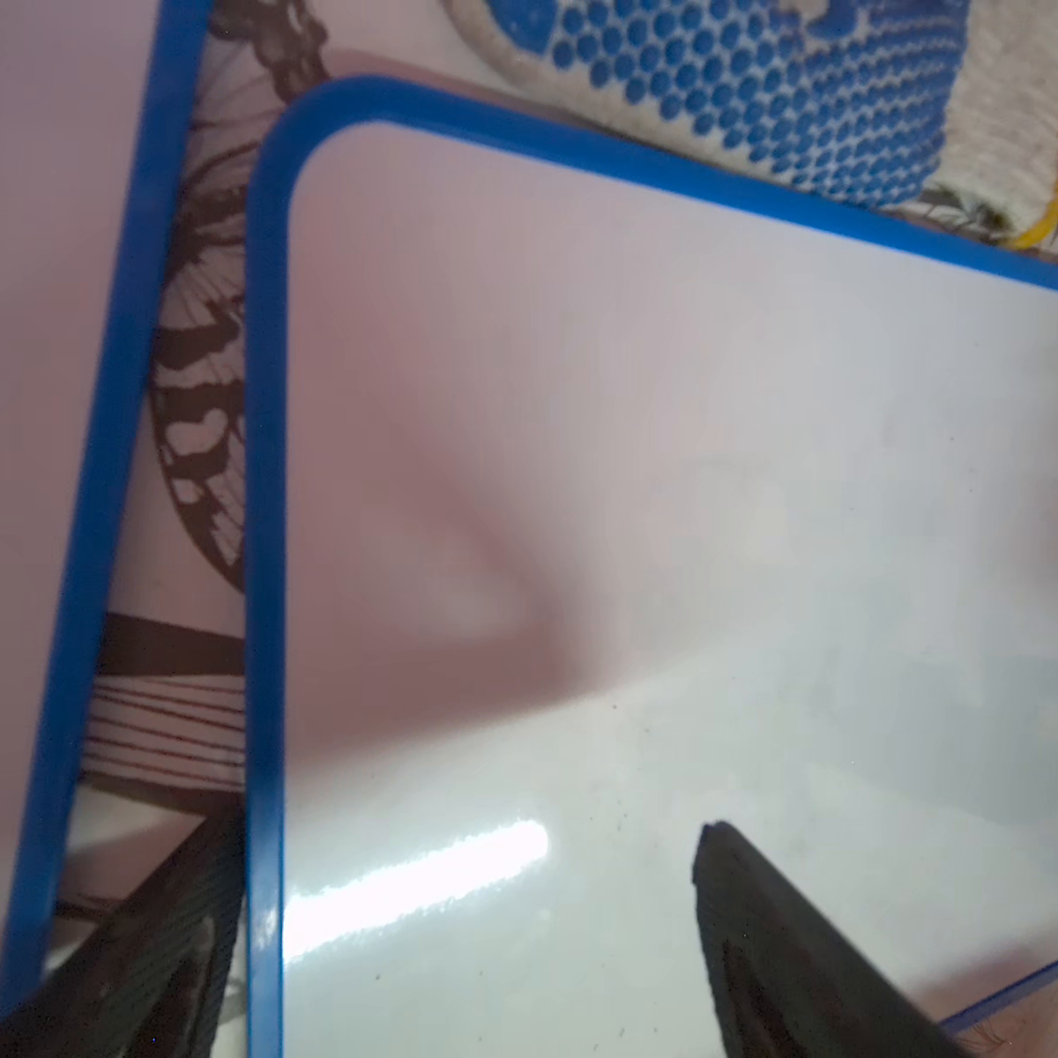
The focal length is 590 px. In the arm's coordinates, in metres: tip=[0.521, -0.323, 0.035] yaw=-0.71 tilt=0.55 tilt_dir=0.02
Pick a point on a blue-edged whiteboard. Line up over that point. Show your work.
Blue-edged whiteboard: pixel (723, 475)
Spot straight below the gripper: (446, 810)
Offset right in the picture ~ 0.058 m
Offset up in the picture ~ 0.055 m
Picture right, in the arm's axes = (cos(yaw), sin(yaw)) = (cos(-0.71), sin(-0.71)) = (0.758, -0.652)
Picture up, in the arm's axes = (-sin(yaw), cos(yaw)) = (0.652, 0.758)
Move = offset right * picture right + offset up * picture up = 0.058 * (0.758, -0.652) + 0.055 * (0.652, 0.758) = (0.080, 0.004) m
Target = tip + move = (0.521, -0.323) + (0.080, 0.004) = (0.601, -0.319) m
Length of the move = sqrt(0.080**2 + 0.004**2) = 0.080 m
Lined up to begin with (within 0.02 m)? 0.080 >= 0.02, so no
